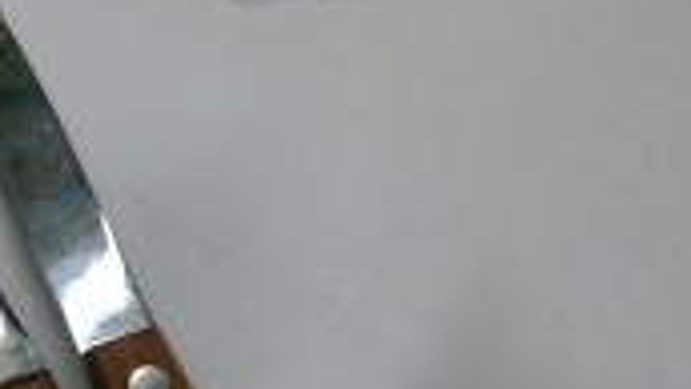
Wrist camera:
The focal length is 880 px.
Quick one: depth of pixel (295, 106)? 182 millimetres
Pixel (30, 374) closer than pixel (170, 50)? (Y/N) Y
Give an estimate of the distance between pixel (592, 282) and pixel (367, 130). 52 millimetres
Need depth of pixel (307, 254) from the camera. 159 millimetres
